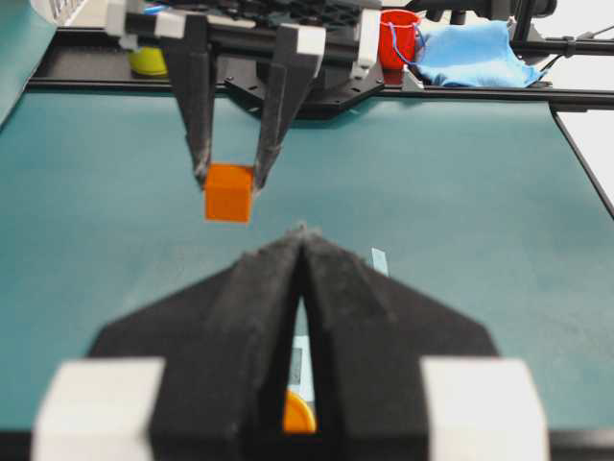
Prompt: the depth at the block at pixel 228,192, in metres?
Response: 0.277 m

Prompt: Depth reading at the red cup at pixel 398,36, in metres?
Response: 0.893 m

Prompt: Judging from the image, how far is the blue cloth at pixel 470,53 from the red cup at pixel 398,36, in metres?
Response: 0.106 m

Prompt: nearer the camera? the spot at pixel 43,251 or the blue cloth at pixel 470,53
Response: The spot at pixel 43,251

